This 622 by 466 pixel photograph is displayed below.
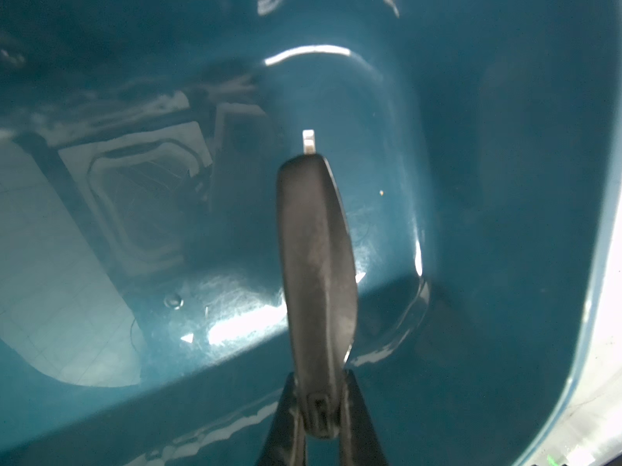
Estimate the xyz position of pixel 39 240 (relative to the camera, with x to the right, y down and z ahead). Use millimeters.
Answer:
(-85, 2, 84)

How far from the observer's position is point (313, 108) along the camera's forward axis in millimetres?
94

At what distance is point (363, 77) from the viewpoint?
0.307ft

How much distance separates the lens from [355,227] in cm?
11.2

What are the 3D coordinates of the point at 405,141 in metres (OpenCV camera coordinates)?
(0.037, -0.034, 0.102)

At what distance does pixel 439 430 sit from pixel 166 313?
0.116 metres

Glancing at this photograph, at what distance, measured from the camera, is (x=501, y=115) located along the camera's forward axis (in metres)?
0.070

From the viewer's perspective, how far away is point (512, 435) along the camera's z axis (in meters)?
0.090

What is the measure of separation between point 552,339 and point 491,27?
8.5 centimetres

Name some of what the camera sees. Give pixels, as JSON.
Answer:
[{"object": "car key", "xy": [315, 262]}]

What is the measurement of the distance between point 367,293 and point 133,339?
0.325ft

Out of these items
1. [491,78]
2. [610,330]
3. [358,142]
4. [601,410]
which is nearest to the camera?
[491,78]

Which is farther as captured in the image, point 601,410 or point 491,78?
point 601,410

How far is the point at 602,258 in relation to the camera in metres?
0.064

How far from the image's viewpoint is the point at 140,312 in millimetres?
100

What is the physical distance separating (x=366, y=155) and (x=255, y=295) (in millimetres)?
71

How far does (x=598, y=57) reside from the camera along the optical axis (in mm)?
50

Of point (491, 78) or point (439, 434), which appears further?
point (439, 434)
